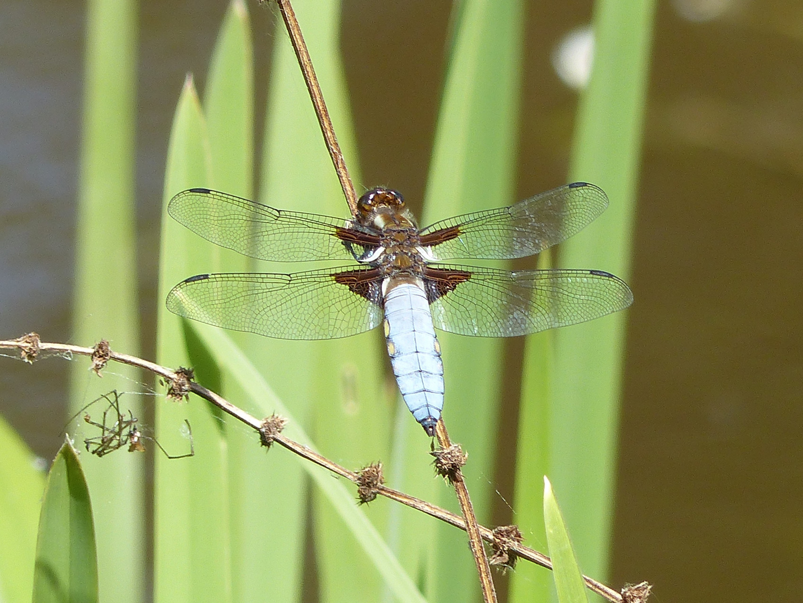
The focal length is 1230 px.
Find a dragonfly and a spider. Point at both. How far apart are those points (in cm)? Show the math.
Dragonfly: at (397, 276), depth ≈ 21.3 cm
Spider: at (120, 430), depth ≈ 17.2 cm
Gap in the image plane ≈ 4.5 cm
Depth gap = 21.3 - 17.2 = 4.1 cm
Straight-line distance = √(gap in the image plane² + depth gap²) = √(4.5² + 4.1²) = 6.1 cm
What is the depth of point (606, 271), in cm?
19.4
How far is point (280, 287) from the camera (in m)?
0.206
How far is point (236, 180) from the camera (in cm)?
19.4
